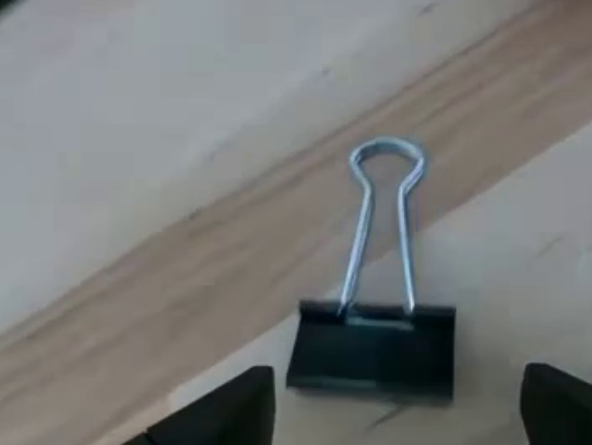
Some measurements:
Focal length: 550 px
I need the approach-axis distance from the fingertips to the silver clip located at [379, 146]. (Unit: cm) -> 2.8 centimetres
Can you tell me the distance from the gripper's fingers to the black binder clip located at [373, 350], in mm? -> 11 millimetres
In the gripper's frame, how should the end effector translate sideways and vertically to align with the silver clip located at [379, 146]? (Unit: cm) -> left: 0.4 centimetres / up: 4.5 centimetres
